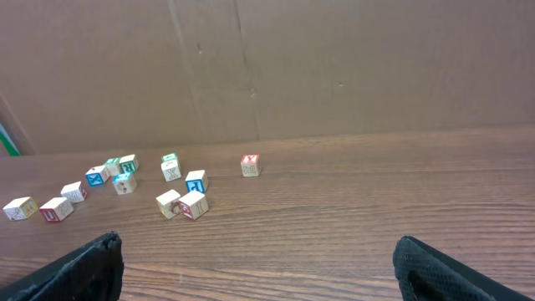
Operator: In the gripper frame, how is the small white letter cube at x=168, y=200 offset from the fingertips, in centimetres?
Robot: left by 15 cm, down by 18 cm and forward by 28 cm
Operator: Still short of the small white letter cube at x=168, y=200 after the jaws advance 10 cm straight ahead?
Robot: yes
